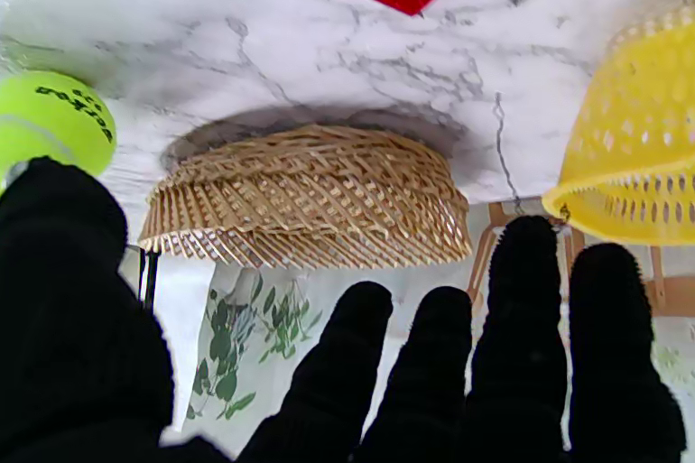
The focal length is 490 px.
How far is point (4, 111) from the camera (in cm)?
23.8
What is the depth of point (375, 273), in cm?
89.6
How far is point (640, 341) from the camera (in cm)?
10.6
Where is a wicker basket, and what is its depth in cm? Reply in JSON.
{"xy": [307, 198], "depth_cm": 28.9}
